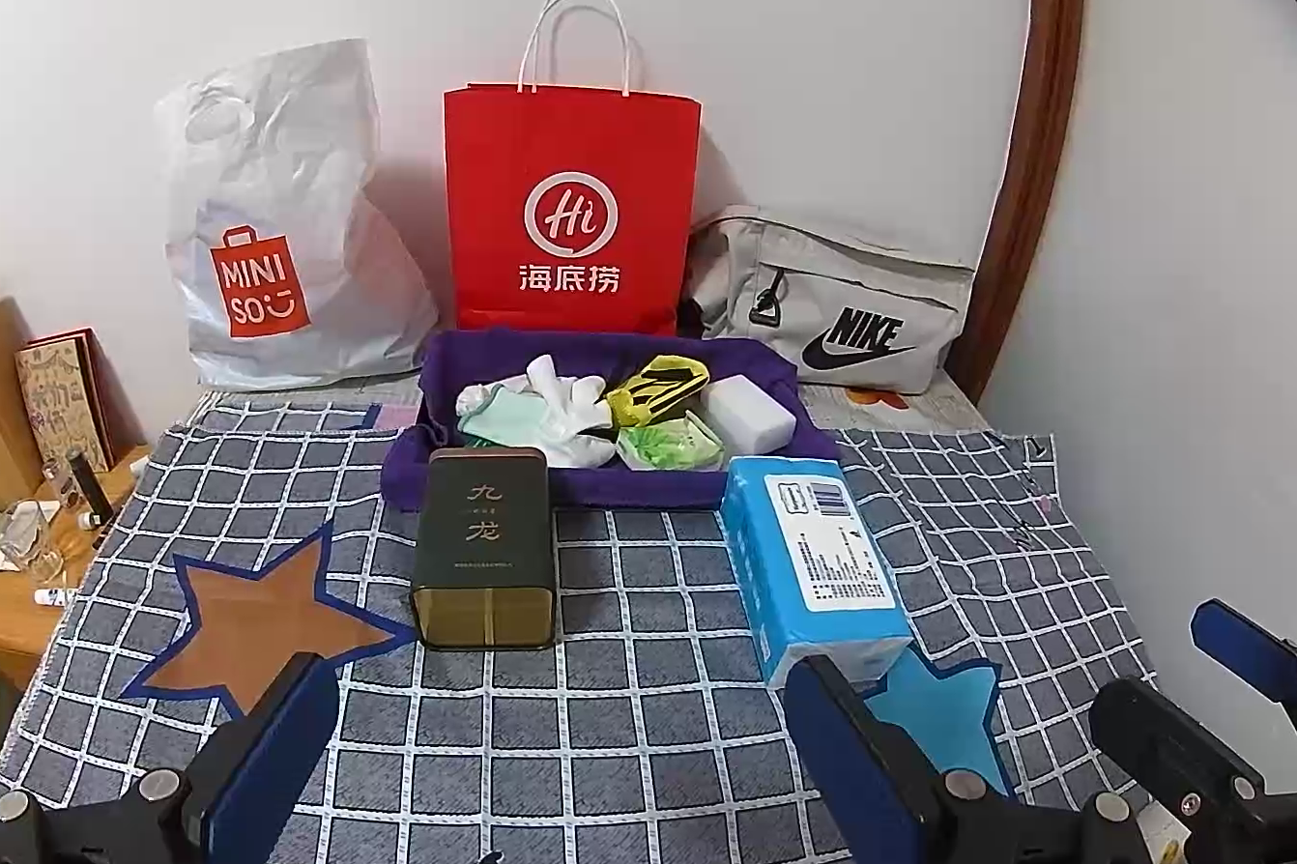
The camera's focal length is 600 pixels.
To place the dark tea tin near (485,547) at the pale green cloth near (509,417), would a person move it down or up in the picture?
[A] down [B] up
[B] up
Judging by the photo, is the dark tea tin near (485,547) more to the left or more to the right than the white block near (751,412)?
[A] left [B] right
[A] left
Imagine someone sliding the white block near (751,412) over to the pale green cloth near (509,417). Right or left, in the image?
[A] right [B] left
[B] left
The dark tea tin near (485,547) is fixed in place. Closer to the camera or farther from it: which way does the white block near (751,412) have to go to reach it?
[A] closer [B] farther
[A] closer
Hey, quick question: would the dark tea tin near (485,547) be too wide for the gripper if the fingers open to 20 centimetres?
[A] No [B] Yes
[A] No
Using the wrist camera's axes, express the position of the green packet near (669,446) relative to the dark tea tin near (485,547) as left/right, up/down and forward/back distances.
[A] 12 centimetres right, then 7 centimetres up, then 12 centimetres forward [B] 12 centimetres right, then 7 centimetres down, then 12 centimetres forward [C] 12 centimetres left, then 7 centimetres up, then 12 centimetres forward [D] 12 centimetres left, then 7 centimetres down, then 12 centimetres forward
[A] 12 centimetres right, then 7 centimetres up, then 12 centimetres forward
